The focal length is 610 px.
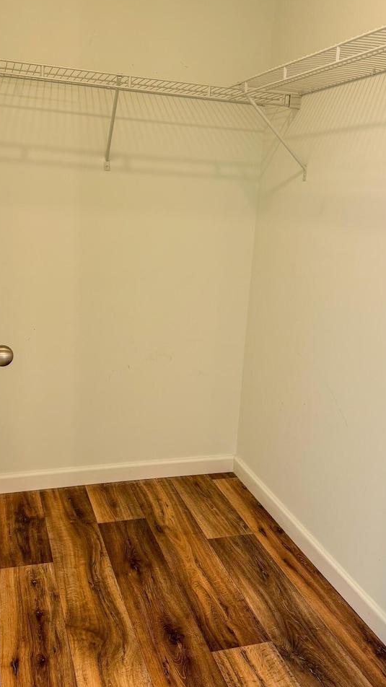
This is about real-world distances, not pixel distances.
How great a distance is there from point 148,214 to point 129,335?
1.75 ft

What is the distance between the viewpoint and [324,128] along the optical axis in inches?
86.5

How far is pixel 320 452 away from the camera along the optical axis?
2260 mm

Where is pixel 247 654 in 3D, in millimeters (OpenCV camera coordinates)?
(161, 923, 1843)

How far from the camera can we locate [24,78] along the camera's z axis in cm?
223

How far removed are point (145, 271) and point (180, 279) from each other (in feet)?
0.55

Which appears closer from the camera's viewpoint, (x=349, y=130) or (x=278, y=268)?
(x=349, y=130)

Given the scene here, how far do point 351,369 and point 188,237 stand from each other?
0.99 m

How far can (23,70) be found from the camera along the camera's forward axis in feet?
7.38

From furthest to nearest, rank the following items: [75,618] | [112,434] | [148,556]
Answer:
[112,434] → [148,556] → [75,618]

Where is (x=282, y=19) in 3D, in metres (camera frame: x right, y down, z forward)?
(0.37, -1.34, 2.50)

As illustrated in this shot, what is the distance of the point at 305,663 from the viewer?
1.82 m

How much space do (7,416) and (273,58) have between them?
6.21 feet

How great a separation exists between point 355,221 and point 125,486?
5.09 ft

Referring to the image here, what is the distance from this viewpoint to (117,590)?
2074mm

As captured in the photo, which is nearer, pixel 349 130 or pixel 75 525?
pixel 349 130

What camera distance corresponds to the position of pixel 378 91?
1.90m

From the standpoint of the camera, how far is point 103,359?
268 centimetres

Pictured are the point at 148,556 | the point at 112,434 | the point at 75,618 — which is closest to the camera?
the point at 75,618

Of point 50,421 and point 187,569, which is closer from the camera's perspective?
point 187,569

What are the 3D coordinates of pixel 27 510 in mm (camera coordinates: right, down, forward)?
(-680, 683, 2515)

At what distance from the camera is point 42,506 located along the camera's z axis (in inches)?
101

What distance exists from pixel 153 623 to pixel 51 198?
160cm
